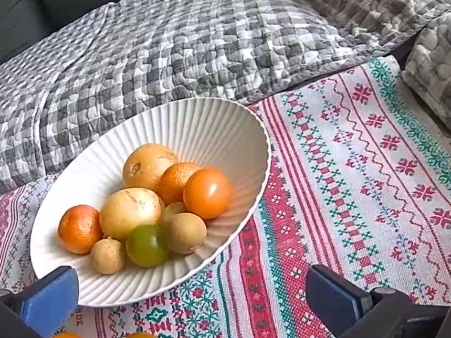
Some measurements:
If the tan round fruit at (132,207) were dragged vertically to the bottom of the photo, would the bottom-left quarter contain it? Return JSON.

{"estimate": "yes"}

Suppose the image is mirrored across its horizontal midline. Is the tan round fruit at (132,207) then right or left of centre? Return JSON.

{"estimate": "left"}

